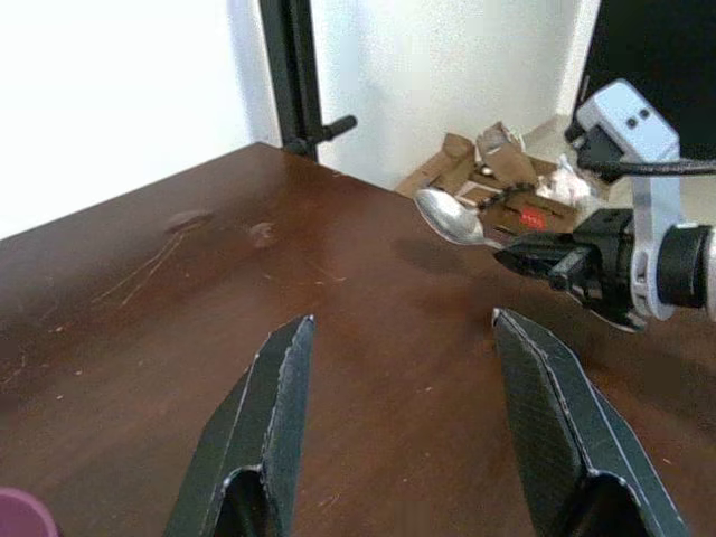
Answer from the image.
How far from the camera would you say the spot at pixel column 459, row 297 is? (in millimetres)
325 millimetres
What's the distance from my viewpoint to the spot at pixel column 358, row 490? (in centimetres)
21.9 centimetres
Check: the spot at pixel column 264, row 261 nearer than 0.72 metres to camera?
Yep
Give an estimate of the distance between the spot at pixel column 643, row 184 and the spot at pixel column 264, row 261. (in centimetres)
27.8 centimetres
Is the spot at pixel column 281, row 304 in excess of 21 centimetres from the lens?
Yep
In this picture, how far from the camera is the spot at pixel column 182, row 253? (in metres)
0.403 metres
